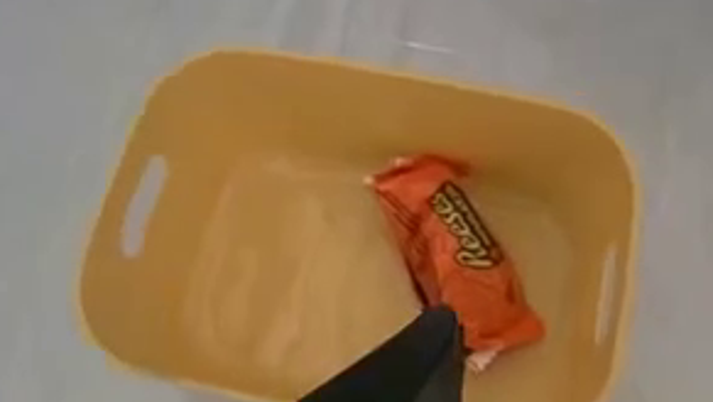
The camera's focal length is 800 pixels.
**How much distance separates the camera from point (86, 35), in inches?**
13.5 in

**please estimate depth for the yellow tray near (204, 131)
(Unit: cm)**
27.9 cm

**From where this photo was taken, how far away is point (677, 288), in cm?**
27.4 cm

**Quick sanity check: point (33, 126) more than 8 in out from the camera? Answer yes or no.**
yes

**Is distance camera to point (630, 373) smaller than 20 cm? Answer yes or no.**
no

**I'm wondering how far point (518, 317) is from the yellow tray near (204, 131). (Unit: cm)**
12.2 cm

